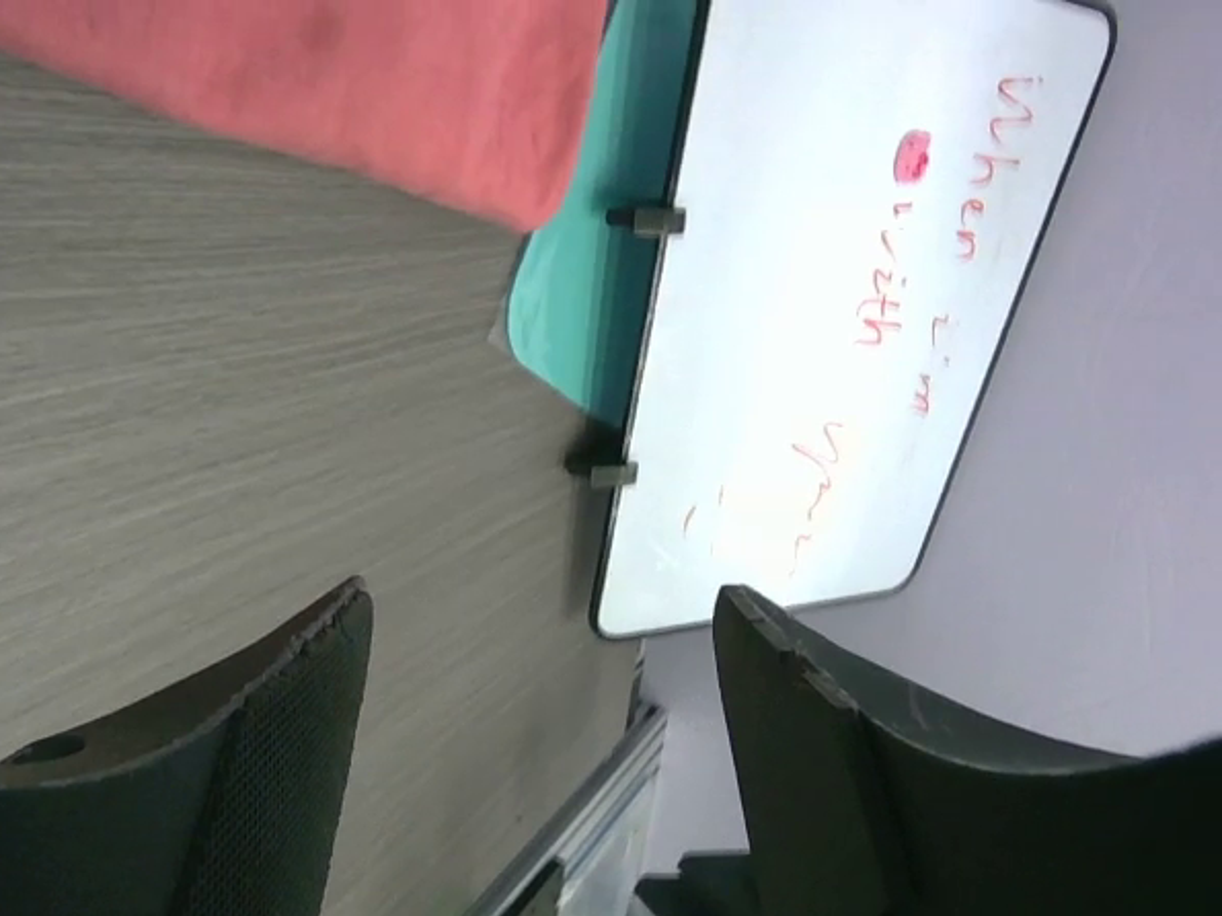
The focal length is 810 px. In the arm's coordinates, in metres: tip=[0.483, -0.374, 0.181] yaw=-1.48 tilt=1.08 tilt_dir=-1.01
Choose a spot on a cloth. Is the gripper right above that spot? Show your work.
Cloth: pixel (452, 101)
Going straight down, the gripper lands at: (64, 433)
Gap right in the image ≈ 0.132 m
Gap up in the image ≈ 0.081 m
Image right, in the arm's axes = (cos(yaw), sin(yaw)) = (cos(-1.48), sin(-1.48)) = (0.091, -0.996)
Image up, in the arm's axes = (-sin(yaw), cos(yaw)) = (0.996, 0.091)
Move = gap right × image right + gap up × image up = 0.132 × (0.091, -0.996) + 0.081 × (0.996, 0.091) = (0.093, -0.124) m
New position = tip + move = (0.483, -0.374) + (0.093, -0.124) = (0.576, -0.498) m
Distance to move = √(0.093² + (-0.124)²) = 0.155 m
Lined up (within 0.02 m)? 0.155 ≥ 0.02, so no
